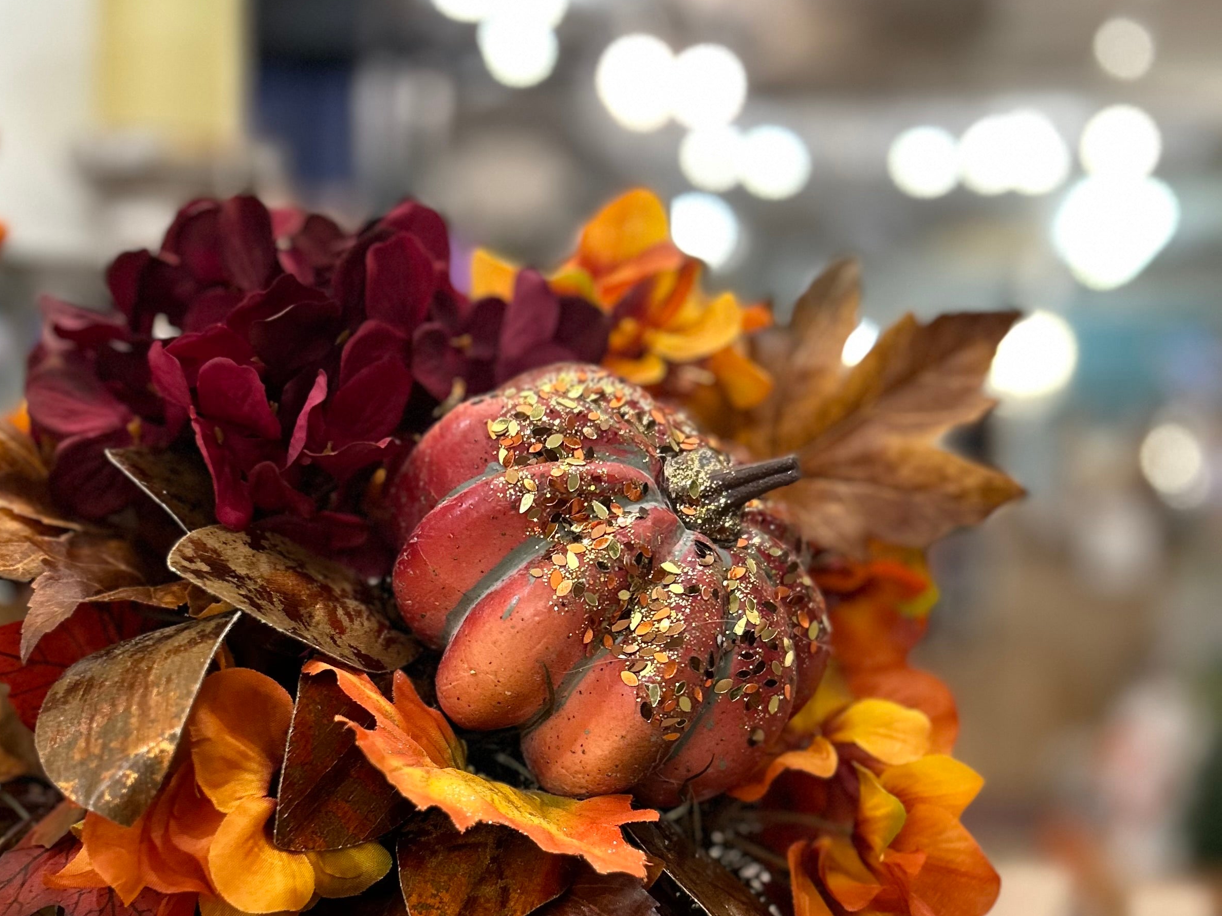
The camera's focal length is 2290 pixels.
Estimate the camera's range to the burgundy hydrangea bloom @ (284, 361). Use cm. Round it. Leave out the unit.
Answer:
63
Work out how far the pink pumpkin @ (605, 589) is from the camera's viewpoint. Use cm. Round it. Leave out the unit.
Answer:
59
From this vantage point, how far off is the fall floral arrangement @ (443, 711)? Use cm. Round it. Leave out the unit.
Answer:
61
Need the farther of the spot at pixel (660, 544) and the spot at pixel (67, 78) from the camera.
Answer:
spot at pixel (67, 78)
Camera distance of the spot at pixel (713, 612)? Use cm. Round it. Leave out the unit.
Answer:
60
